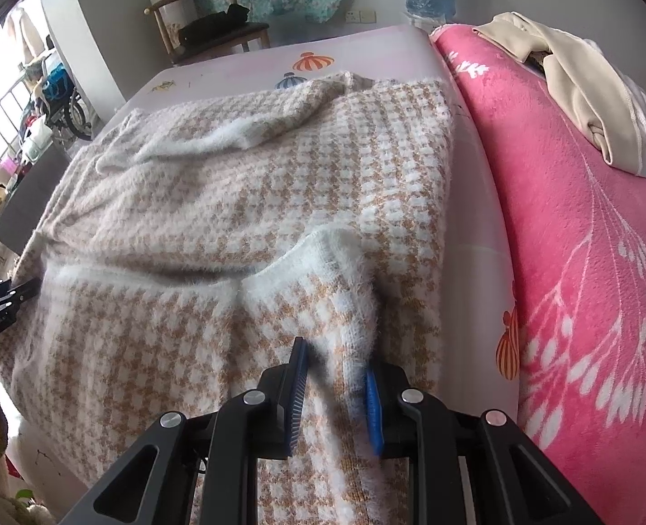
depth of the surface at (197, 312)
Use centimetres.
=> 13.0 centimetres
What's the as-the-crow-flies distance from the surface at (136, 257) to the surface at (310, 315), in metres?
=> 0.118 metres
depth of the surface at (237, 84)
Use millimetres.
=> 328 millimetres
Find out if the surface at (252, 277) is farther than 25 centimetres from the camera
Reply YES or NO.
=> NO
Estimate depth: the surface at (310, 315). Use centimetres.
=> 11.3 centimetres
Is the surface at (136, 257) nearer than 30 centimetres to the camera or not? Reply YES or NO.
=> YES
